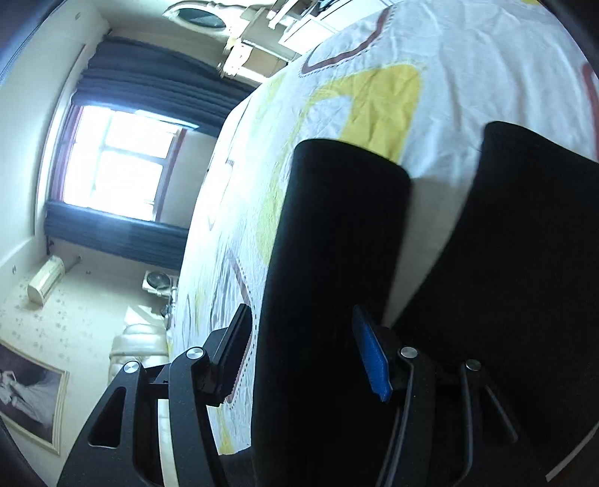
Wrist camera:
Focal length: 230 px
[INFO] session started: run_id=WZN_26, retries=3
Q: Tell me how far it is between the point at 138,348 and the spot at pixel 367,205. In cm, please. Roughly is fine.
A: 206 cm
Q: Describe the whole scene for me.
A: The view is tilted sideways and shows a room with pale walls and a bright window. Black gripper fingers reach in from the bottom, close to some black fabric lying on a white patterned cloth. A framed picture and a pale lamp are on the left side.
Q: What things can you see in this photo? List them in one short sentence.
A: There are gripper fingers, black fabric, a white patterned cloth with yellow shapes, a window, blue curtains, a lamp and a framed picture.
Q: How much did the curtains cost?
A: The photo can't show that.
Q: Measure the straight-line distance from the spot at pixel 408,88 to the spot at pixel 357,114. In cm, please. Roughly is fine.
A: 6 cm
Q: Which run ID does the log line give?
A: The run ID in the log line is WZN_26.
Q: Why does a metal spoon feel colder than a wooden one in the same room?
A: Metal conducts heat away from your hand faster than wood does.
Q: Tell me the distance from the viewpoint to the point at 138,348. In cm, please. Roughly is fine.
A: 141 cm
